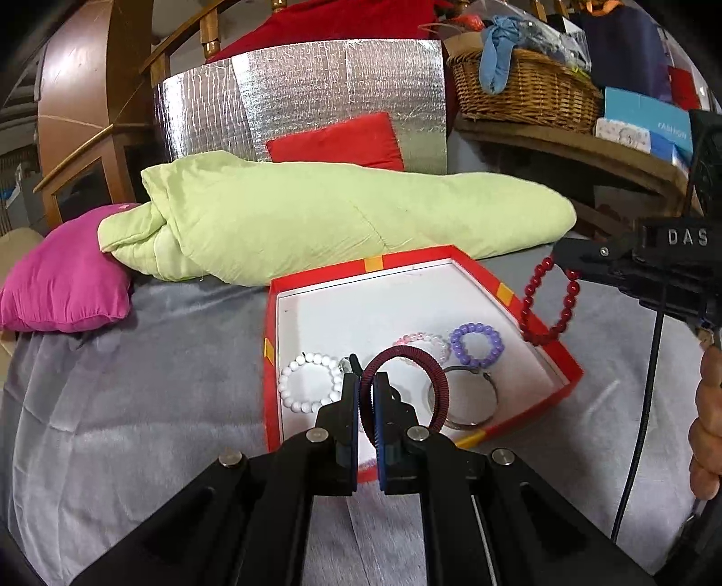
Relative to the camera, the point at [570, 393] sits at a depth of 196 mm.
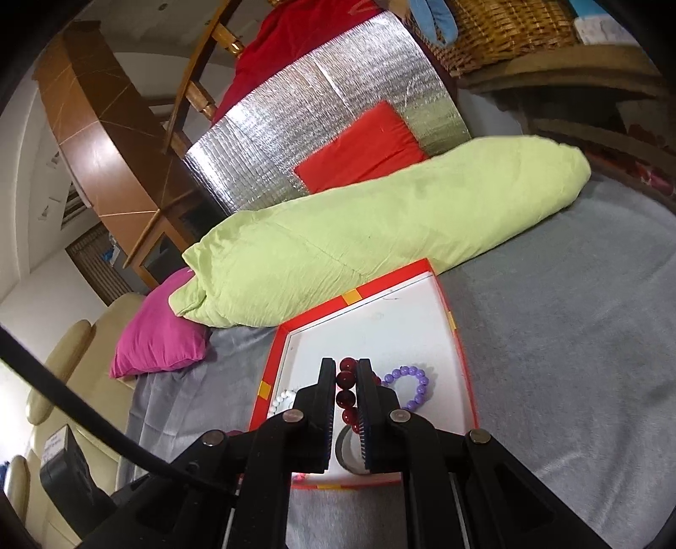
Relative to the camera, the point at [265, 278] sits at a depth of 415 mm.
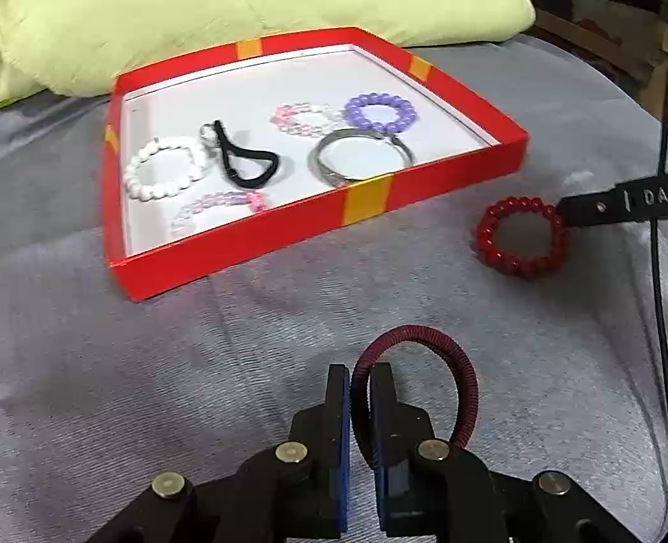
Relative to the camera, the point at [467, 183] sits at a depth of 235 mm.
